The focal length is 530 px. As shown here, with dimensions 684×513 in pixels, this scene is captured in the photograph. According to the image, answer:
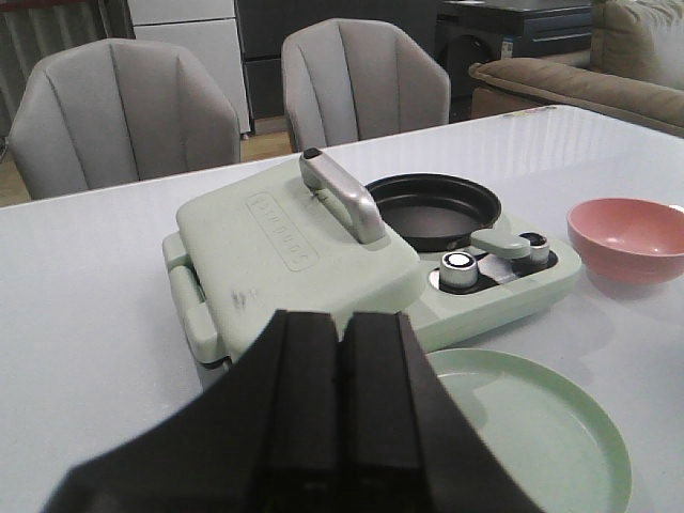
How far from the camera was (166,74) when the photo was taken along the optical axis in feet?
4.125

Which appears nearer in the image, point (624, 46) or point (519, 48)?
point (624, 46)

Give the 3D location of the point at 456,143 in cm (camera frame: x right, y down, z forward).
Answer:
(21.4, -17.1, 99.0)

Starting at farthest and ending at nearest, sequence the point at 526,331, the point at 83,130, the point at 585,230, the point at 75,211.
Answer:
1. the point at 83,130
2. the point at 75,211
3. the point at 585,230
4. the point at 526,331

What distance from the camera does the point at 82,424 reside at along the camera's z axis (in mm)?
433

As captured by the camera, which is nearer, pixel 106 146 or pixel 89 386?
pixel 89 386

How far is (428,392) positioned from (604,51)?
2034 mm

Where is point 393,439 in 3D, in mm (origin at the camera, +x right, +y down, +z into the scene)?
(7, 29, 75)

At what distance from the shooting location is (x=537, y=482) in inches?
14.26

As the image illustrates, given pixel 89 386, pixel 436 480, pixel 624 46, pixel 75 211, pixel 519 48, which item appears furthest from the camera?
pixel 519 48

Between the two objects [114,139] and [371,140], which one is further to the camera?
[114,139]

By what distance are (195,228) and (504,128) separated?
0.745 metres

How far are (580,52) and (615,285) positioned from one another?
69.72 inches

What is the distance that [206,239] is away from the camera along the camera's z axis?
48.7 cm

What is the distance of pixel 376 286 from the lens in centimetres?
39.5

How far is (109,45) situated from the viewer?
125.0 centimetres

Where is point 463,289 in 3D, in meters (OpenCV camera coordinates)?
(0.108, 0.049, 0.471)

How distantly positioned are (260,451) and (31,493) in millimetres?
408

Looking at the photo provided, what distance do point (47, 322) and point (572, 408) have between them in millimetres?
508

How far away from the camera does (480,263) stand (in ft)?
1.640

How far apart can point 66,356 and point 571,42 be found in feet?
7.050

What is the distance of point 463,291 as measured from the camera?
0.469m

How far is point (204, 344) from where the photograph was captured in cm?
39.3
